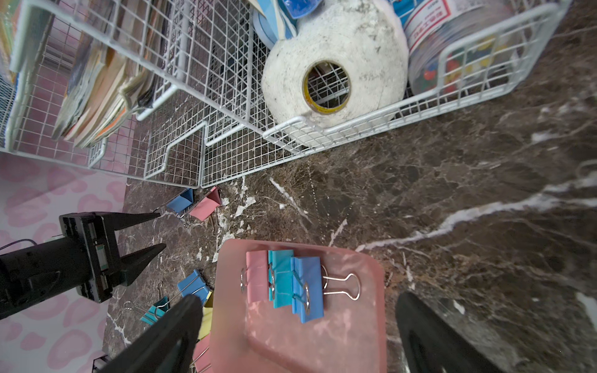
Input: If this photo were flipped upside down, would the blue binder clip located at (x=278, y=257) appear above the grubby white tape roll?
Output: yes
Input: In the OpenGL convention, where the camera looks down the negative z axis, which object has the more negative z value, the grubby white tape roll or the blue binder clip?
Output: the blue binder clip
